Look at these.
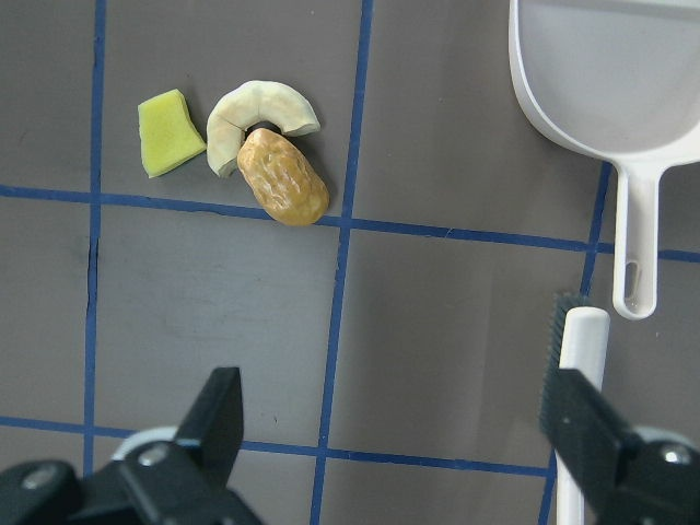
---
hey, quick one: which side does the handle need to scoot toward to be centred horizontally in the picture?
Left
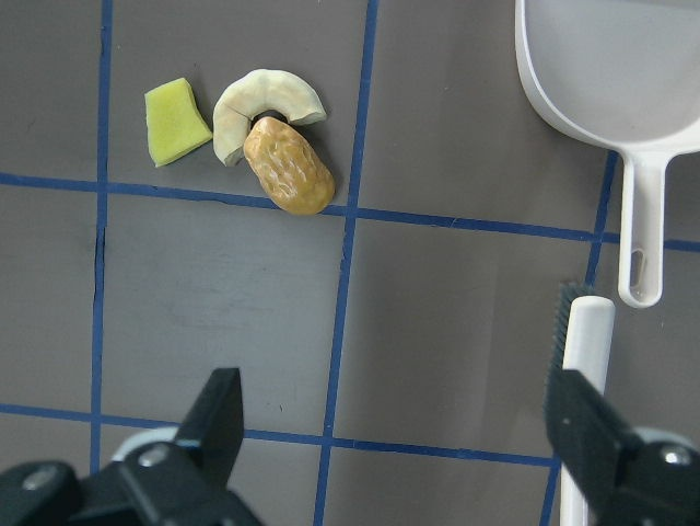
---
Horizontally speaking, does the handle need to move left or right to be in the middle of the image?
Left
